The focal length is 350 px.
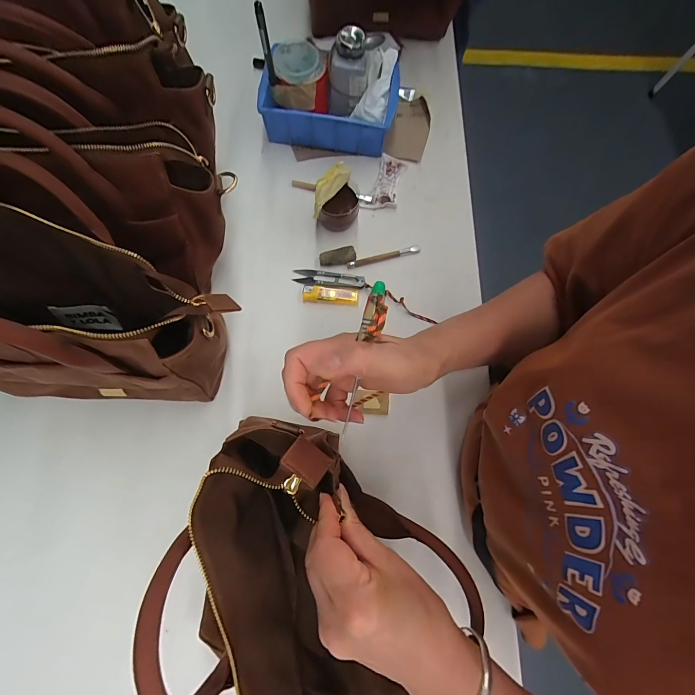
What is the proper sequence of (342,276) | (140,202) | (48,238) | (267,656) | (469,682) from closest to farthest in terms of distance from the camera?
1. (469,682)
2. (267,656)
3. (48,238)
4. (140,202)
5. (342,276)

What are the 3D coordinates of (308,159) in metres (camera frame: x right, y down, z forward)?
(-0.062, -0.301, 0.561)

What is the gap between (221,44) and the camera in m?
0.81

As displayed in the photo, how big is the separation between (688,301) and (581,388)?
0.226 feet

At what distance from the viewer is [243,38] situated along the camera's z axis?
76.9 centimetres

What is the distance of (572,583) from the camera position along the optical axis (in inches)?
8.19

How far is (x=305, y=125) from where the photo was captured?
1.716 feet

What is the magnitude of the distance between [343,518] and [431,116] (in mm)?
626

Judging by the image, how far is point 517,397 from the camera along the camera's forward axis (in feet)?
0.90

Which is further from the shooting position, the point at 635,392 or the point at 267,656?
the point at 267,656

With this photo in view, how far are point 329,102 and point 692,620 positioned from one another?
670 mm

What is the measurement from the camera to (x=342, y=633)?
19.1 centimetres

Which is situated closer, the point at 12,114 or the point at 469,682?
the point at 469,682

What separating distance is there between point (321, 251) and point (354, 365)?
12.97 inches

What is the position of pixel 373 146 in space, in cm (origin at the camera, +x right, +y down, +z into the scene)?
(4.1, -31.3, 54.4)

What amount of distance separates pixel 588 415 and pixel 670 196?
0.473 ft

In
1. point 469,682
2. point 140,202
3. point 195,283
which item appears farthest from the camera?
point 195,283

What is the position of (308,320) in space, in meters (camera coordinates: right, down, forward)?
(-0.054, -0.038, 0.490)

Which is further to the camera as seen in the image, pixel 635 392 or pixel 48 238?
pixel 48 238

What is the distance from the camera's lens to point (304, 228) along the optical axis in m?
0.53

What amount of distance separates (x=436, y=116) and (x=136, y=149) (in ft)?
1.58

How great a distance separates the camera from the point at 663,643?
162mm

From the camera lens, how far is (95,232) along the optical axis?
0.31m
